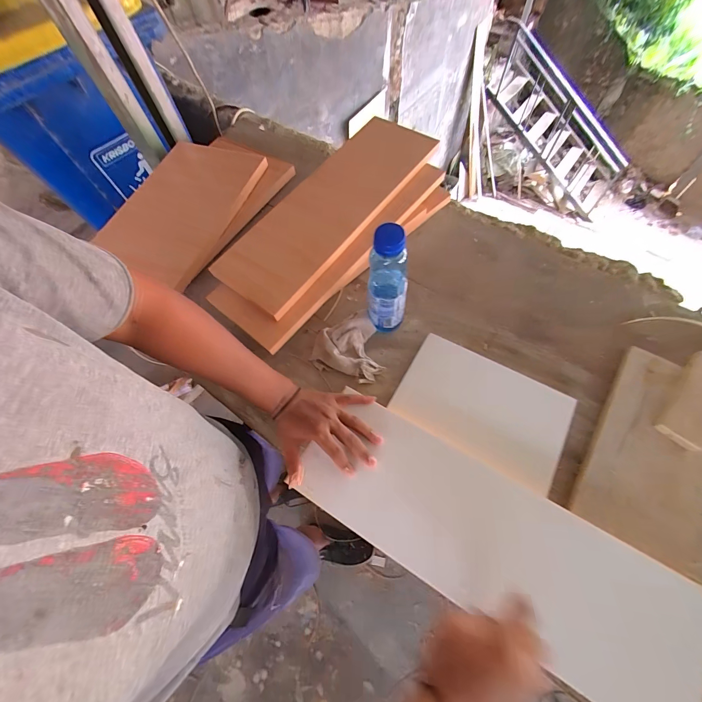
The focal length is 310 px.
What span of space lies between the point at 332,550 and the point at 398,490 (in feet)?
2.573

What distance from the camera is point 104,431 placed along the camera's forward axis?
21.6 centimetres

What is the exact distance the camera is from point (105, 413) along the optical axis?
0.222 meters

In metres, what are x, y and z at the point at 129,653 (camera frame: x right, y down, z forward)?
(-0.140, 0.192, 0.199)

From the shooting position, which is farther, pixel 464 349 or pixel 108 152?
pixel 108 152

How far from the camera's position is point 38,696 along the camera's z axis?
142 millimetres

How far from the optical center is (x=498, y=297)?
592 mm

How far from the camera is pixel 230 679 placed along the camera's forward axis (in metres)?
0.967

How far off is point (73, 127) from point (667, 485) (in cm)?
156.0

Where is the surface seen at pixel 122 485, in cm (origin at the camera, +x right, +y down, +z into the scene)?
(-16.0, 9.4, 22.0)

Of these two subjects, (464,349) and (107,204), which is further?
(107,204)

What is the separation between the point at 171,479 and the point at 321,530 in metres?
0.952

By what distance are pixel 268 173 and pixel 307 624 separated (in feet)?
4.418

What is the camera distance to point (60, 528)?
0.179m

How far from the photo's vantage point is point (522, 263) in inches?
23.88

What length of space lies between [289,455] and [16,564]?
10.99 inches

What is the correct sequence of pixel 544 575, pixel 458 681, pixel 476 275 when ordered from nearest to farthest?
pixel 458 681, pixel 544 575, pixel 476 275

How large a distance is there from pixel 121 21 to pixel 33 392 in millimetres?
830

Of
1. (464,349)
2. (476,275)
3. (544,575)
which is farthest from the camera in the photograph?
(476,275)

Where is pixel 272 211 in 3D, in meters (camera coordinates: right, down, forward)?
(-0.155, -0.276, 0.621)

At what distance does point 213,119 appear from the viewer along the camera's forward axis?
50.78 inches

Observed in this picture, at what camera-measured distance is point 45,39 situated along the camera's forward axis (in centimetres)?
71.8

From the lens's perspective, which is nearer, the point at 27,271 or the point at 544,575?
the point at 27,271
